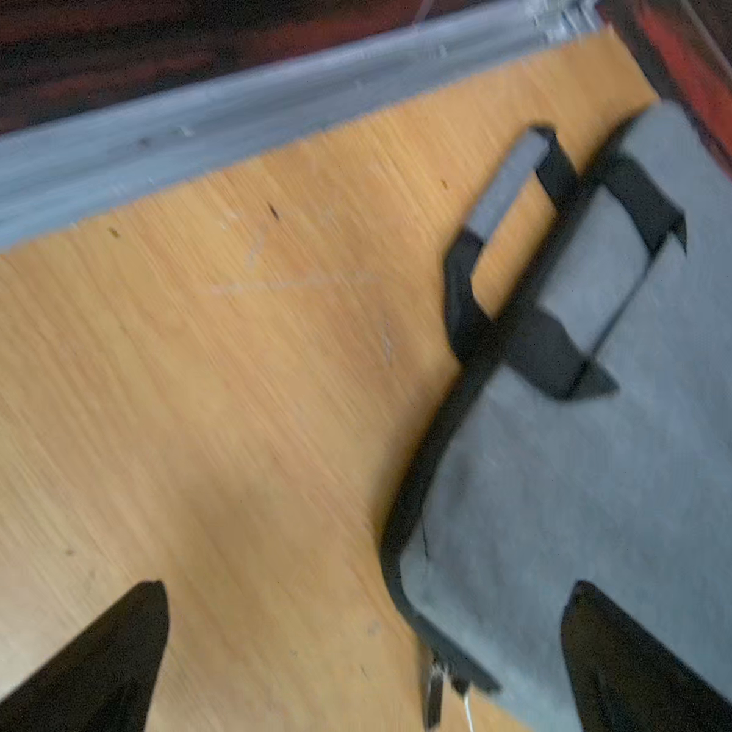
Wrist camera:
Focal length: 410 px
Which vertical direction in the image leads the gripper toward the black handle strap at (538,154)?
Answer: Up
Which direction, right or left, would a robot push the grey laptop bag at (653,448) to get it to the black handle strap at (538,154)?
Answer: Left
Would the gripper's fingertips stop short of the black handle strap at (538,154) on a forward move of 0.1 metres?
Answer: Yes
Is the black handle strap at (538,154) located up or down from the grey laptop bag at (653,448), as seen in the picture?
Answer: Up
